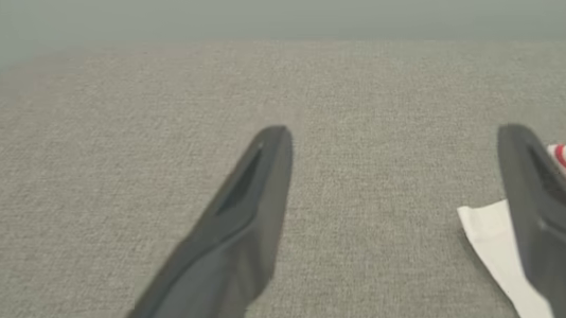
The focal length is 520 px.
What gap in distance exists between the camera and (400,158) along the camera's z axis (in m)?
0.284

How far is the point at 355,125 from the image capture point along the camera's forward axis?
1.036 feet

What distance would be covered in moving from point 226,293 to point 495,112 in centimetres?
27.2

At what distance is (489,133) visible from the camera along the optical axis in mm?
292

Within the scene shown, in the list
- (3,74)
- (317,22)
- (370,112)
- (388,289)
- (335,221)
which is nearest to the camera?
(388,289)

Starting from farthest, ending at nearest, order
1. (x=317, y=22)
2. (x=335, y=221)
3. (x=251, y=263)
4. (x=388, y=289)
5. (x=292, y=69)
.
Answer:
1. (x=317, y=22)
2. (x=292, y=69)
3. (x=335, y=221)
4. (x=388, y=289)
5. (x=251, y=263)

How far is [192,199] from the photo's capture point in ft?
0.924

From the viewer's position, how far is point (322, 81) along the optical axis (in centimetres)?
36.9

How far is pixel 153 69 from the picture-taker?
421mm

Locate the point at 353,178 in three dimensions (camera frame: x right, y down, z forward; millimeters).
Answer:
(37, 11, 276)

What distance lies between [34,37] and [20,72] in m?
0.406

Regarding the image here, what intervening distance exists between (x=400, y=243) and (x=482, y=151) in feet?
0.273

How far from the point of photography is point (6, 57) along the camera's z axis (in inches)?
33.08

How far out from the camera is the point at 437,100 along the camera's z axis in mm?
330

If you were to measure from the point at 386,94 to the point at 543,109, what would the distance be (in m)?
0.103

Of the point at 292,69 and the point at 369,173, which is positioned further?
the point at 292,69

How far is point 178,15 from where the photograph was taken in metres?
0.753

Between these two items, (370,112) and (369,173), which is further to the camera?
(370,112)

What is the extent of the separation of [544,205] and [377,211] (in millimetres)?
180

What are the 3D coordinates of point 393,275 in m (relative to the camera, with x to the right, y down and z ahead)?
(0.048, 0.050, 0.226)

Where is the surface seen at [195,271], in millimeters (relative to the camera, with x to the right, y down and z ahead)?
(-12, 16, 79)

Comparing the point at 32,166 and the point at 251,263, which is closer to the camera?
the point at 251,263

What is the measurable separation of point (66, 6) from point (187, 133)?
1.748 ft
